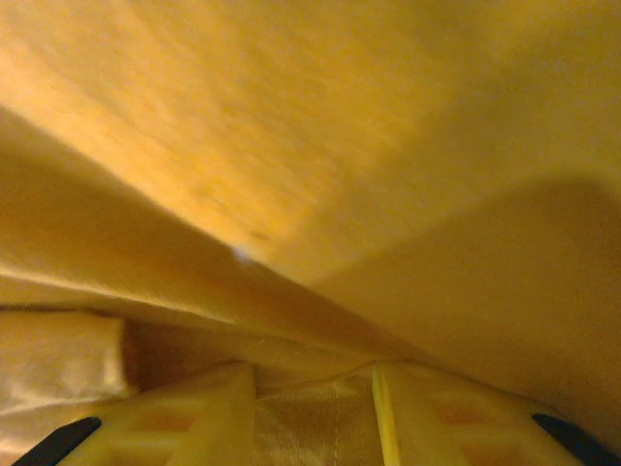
- Checking: how far is the spot at pixel column 326, row 415 from my camera right now?
- approximately 9.1 cm
- The spot at pixel column 315, row 391 is how far from the camera?
- approximately 9.1 cm
- Estimate the distance between the camera and the spot at pixel column 318, row 384.
- approximately 9.1 cm
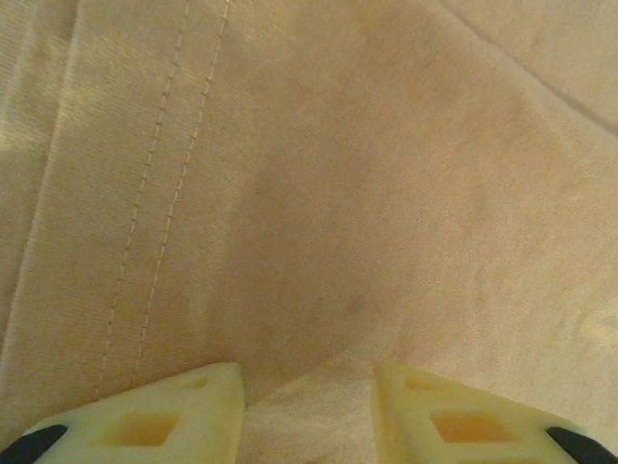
- Checking: how far is the spot at pixel column 111, row 291 from my camera right now?
- approximately 7.9 cm
- The spot at pixel column 585, row 252 is how far from the camera?
- approximately 12.2 cm
- Estimate the distance between the camera and the spot at pixel column 456, row 73.
- approximately 9.6 cm
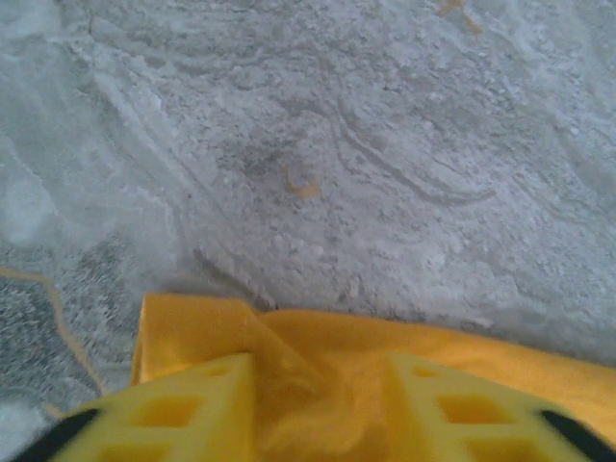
- Checking: how far is the spot at pixel column 209, row 63 from my camera right now?
- approximately 9.0 cm
- The spot at pixel column 12, row 218 is how far from the camera?
- approximately 8.7 cm
- Estimate the distance between the camera and the spot at pixel column 522, row 116.
- approximately 10.6 cm
